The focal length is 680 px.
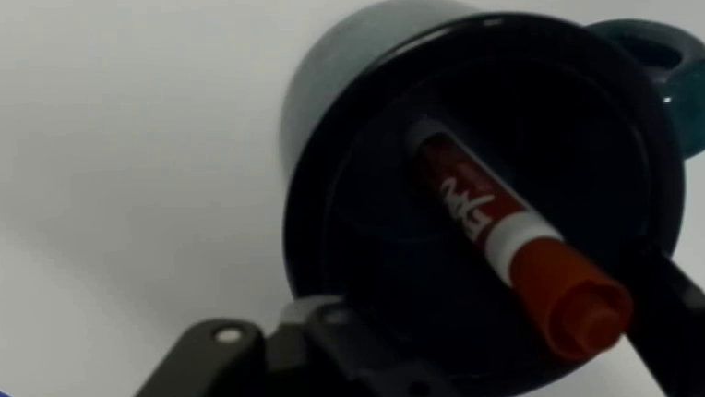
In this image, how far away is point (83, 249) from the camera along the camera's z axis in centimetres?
24.4

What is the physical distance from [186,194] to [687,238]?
8.06 inches

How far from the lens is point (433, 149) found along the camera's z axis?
8.20 inches

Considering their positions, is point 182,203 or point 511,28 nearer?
point 511,28

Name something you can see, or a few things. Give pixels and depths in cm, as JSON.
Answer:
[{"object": "marker", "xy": [488, 211], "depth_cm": 16.7}]

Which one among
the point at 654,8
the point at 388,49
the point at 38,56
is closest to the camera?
the point at 388,49

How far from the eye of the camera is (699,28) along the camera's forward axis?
0.246 metres

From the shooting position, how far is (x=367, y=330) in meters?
0.120

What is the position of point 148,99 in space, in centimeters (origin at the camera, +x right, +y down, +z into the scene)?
(-6.8, -3.3, 22.8)

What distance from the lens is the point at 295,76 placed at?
0.229m

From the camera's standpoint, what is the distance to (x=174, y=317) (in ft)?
0.853

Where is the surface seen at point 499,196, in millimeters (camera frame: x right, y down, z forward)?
(37, -1, 169)

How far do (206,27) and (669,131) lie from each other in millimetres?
143

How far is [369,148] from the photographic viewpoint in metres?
0.234

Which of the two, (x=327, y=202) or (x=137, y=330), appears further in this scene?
(x=137, y=330)

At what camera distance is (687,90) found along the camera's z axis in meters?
0.176

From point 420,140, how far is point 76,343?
15.1cm

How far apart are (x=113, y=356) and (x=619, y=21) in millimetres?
220
